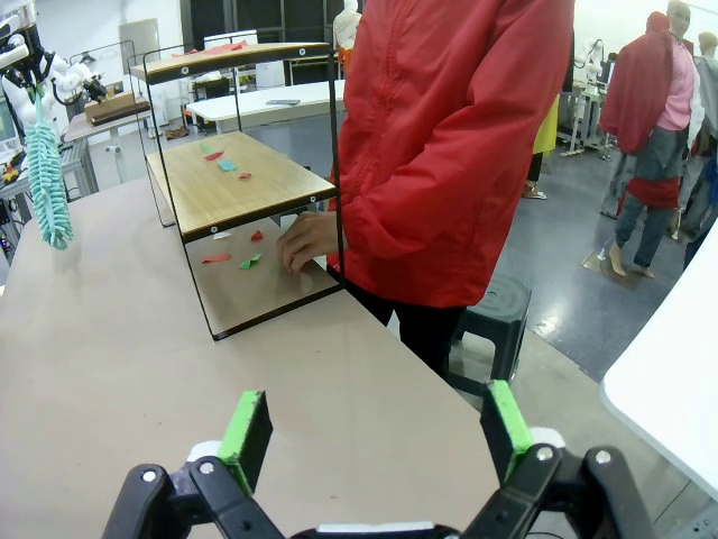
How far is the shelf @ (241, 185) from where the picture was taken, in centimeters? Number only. 52.9
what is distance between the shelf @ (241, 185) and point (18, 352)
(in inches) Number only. 18.1
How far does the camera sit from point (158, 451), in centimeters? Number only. 37.2
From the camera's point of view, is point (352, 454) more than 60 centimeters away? Nope
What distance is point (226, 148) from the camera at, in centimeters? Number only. 67.5
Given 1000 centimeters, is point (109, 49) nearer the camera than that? Yep
